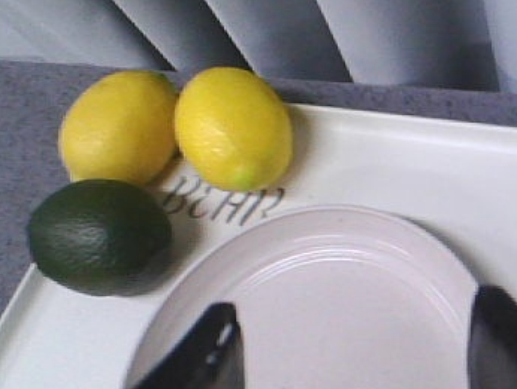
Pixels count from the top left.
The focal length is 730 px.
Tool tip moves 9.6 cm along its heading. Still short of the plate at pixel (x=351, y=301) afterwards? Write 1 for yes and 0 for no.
1
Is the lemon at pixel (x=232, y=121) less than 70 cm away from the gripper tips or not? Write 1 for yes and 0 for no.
1
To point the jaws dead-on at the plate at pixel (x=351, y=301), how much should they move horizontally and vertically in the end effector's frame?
left 0.3 cm; down 13.9 cm
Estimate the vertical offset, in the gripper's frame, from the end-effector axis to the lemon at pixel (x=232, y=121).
down 5.6 cm
